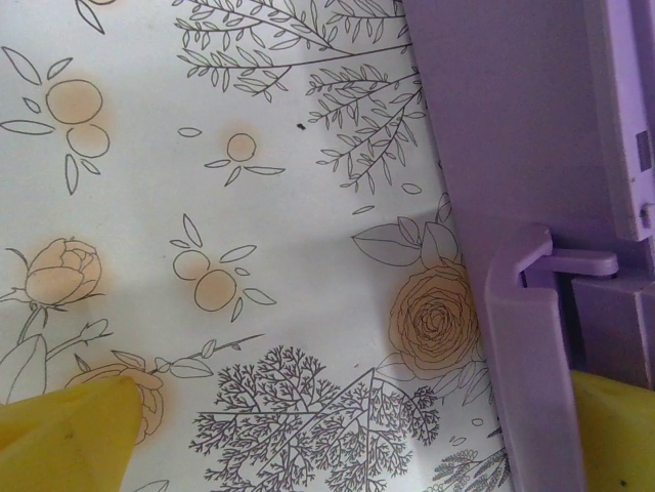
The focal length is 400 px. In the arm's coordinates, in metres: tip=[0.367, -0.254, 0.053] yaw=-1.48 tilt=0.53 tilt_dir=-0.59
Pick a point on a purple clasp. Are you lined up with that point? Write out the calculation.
Purple clasp: pixel (532, 297)
Going straight down, the gripper lands at: (299, 349)
Offset right in the image ≈ 0.029 m
Offset up in the image ≈ 0.025 m
Image right, in the arm's axes = (cos(yaw), sin(yaw)) = (cos(-1.48), sin(-1.48)) = (0.091, -0.996)
Image up, in the arm's axes = (-sin(yaw), cos(yaw)) = (0.996, 0.091)
Move = offset right · image right + offset up · image up = 0.029 · (0.091, -0.996) + 0.025 · (0.996, 0.091) = (0.028, -0.027) m
New position = tip + move = (0.367, -0.254) + (0.028, -0.027) = (0.395, -0.281) m
Distance to move = √(0.028² + (-0.027)²) = 0.039 m
Lined up (within 0.02 m)? 0.039 ≥ 0.02, so no
